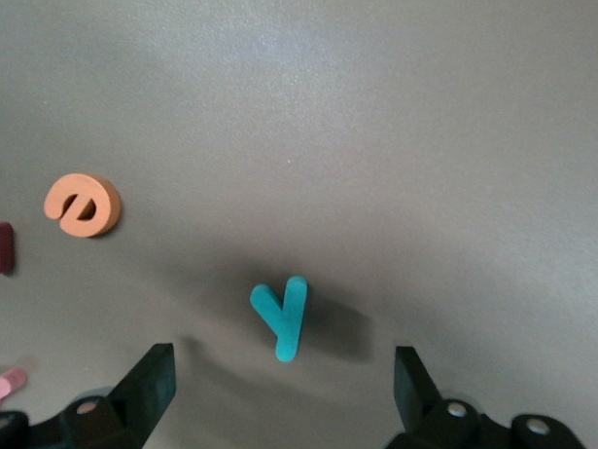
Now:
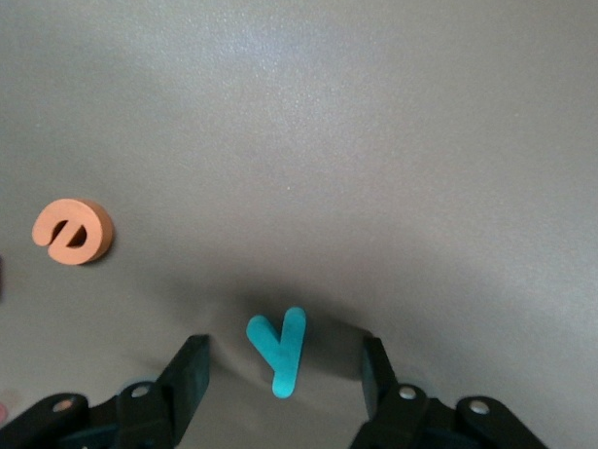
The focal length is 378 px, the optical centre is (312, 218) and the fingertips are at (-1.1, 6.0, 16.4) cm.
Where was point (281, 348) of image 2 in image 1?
[284, 315]
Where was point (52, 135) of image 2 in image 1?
[59, 112]
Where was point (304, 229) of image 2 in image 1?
[305, 201]
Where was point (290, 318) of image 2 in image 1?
[291, 286]
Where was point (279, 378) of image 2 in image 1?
[282, 343]
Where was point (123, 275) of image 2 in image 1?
[131, 247]
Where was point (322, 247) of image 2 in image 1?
[322, 219]
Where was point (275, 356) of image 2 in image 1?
[278, 323]
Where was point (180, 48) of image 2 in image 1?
[181, 24]
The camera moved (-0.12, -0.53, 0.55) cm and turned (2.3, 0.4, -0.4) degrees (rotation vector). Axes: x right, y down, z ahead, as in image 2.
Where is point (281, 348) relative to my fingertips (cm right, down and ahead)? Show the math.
Match in image 1: (284, 315)
Lens distortion: small
With the camera's turn undone = (284, 315) rotated by (-2.3, -0.4, 0.4) degrees = (280, 331)
Parallax in y = 331 - 348 = -17 px
Pixels from centre = 331 - 218 = 113 px
Depth = (focal length * move down - pixels from centre * move ahead) / parallax = (378 * (-0.53) - 113 * 0.55) / (-17) = (-200.34 - 62.15) / (-17) = -262.49 / (-17) = 15.4 cm
Right of the camera = (x - centre x) * depth / focal length = (281 - 312) * 15.4 / 378 = -1.3 cm
Down from the camera = (y - centre y) * depth / focal length = (348 - 218) * 15.4 / 378 = 5.3 cm
From the fingertips = (right, down, depth) - fingertips = (-1.3, 5.3, 15.4) - (-1.1, 6.0, 16.4) = (-0.2, -0.7, -1.0) cm
Between the fingers? yes
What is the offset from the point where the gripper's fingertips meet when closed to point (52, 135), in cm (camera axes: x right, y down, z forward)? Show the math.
Match in image 1: (59, 112)
Lens distortion: small
With the camera's turn undone = (59, 112) rotated by (-2.3, -0.4, 0.4) degrees = (59, 126)
Parallax in y = 126 - 135 = -9 px, too small to triangulate
Depth ~ 14.8 cm
Right of the camera ~ -10.4 cm
Down from the camera ~ -3.3 cm
From the fingertips = (right, down, depth) - fingertips = (-10.4, -3.3, 14.8) - (-1.1, 6.0, 16.4) = (-9.3, -9.3, -1.6) cm
Between the fingers? no
